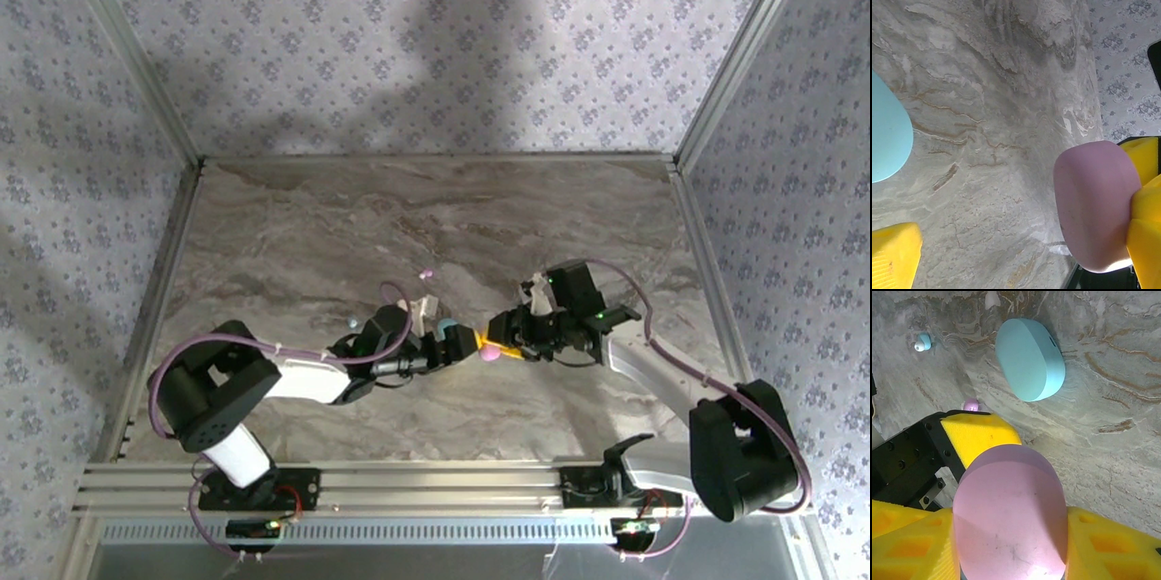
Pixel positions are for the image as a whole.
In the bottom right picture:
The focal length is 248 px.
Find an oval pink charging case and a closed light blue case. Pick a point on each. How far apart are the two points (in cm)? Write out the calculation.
Oval pink charging case: pixel (1010, 520), depth: about 8.0 cm
Closed light blue case: pixel (1029, 358), depth: about 16.0 cm
Gap across the image: about 7.6 cm
Depth gap = 16.0 - 8.0 = 8.0 cm
Straight-line distance = sqrt(gap across the image^2 + depth gap^2) = sqrt(7.6^2 + 8.0^2) = 11.0 cm
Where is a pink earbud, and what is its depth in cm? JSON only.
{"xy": [971, 404], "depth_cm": 25.8}
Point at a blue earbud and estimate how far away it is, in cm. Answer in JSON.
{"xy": [922, 341], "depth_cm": 30.8}
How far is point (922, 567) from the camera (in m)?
0.06
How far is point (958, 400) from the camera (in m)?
0.30
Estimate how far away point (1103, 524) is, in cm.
7.7
